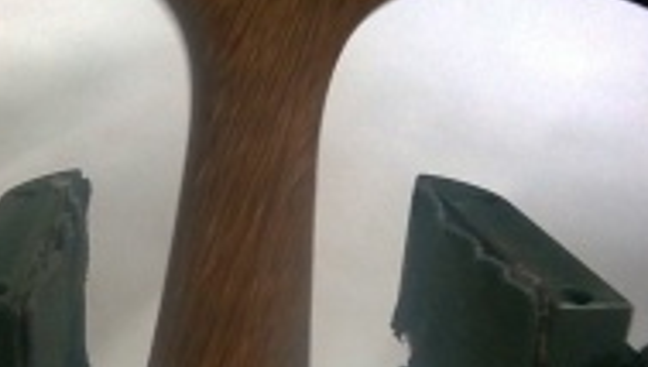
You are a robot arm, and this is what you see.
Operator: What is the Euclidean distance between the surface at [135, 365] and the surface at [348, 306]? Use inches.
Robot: 2.8 inches
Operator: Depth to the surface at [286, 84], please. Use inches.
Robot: 3.4 inches
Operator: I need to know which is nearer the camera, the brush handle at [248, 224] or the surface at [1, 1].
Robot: the brush handle at [248, 224]
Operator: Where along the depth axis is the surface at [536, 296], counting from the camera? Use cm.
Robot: 8.1 centimeters
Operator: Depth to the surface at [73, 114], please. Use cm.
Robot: 26.1 centimeters
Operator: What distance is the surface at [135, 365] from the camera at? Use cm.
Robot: 18.8 centimeters
